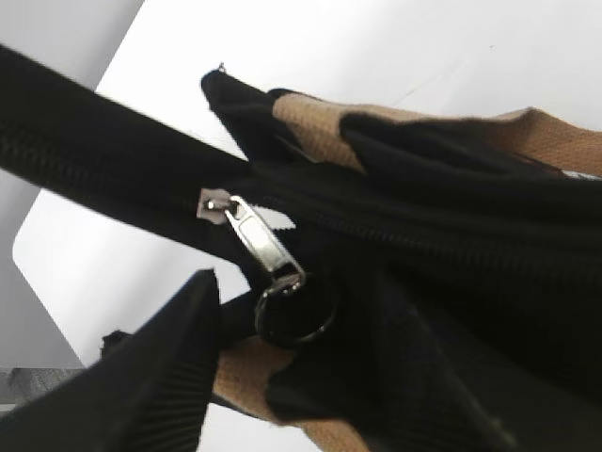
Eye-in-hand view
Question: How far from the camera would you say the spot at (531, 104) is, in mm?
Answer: Roughly 297 mm.

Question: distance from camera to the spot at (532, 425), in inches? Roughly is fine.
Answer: It's roughly 2 in from the lens.

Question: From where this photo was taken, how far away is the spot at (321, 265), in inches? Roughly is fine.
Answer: About 5 in.

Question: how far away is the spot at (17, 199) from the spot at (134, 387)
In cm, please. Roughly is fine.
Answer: 70 cm or so.

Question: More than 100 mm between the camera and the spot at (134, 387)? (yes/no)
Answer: no

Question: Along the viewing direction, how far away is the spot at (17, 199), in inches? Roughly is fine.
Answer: The camera is 26 in from the spot at (17, 199).

